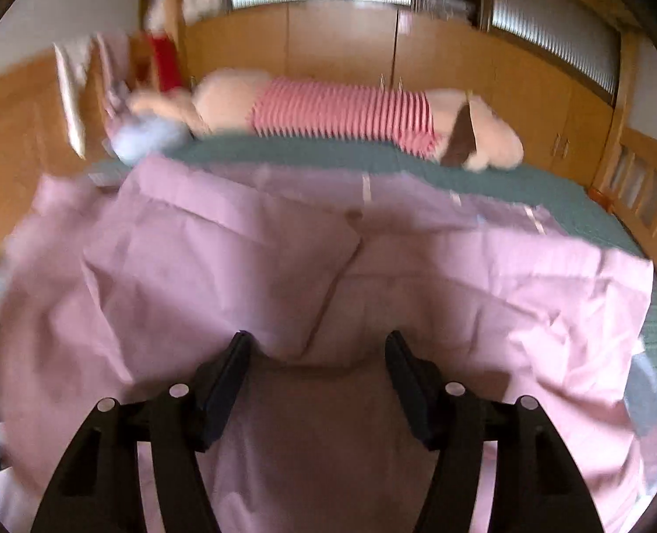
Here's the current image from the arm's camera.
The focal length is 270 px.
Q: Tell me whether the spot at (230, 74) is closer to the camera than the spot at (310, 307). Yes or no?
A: No.
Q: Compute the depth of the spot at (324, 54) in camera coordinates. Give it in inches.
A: 30.6
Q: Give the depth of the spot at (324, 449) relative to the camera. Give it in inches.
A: 4.0
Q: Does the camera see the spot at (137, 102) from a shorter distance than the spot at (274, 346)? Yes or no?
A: No.
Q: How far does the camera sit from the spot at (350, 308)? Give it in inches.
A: 5.4
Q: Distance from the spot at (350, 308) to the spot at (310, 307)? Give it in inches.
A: 0.8
